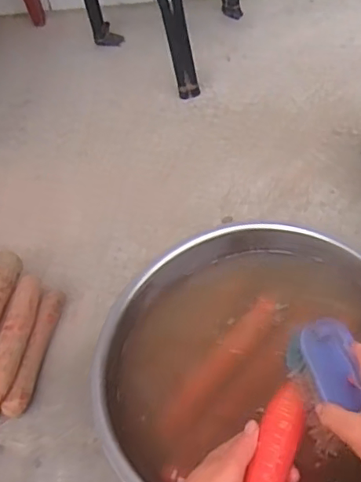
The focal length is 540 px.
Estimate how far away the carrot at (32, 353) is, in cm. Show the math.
Endpoints: (58, 291), (10, 417)
Physical size ~ 19.0 cm
Size in the image = sqrt((58 - 10)**2 + (417 - 291)**2) = 135 px
Depth = focal length * physical size / size in the image = 540 * 19.0 / 135 = 76.0 cm
